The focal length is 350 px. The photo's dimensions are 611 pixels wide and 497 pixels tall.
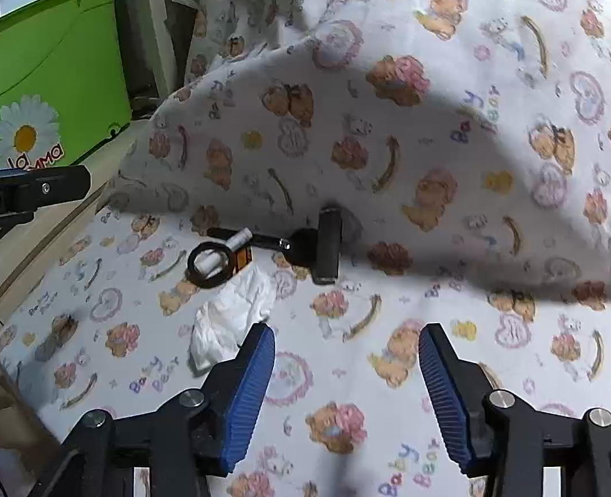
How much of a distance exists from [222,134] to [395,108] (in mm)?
134

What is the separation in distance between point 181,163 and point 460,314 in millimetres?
248

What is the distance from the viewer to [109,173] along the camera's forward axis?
17.03 inches

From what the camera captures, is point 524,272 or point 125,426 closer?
point 125,426

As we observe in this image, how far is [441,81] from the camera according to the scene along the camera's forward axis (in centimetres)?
16.2

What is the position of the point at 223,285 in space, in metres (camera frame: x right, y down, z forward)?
(-0.063, 0.028, 0.261)

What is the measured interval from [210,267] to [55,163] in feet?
1.100

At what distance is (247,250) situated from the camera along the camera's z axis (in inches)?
10.72

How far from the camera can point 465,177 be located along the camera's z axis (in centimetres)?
18.6

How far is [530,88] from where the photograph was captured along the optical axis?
0.154 metres

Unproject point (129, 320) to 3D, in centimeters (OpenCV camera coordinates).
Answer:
(-14.0, 5.6, 24.5)

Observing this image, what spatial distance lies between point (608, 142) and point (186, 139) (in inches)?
12.35

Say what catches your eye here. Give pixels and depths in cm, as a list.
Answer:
- crumpled white tissue (232, 316): 21.6 cm
- orange-black label (243, 258): 26.6 cm
- bear-print cloth (518, 154): 16.2 cm

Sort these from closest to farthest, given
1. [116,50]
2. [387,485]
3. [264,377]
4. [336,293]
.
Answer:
[264,377] → [387,485] → [336,293] → [116,50]

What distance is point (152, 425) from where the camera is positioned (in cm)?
6.7

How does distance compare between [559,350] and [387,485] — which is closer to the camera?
[387,485]

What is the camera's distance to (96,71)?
39.7 cm

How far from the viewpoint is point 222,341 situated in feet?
0.671
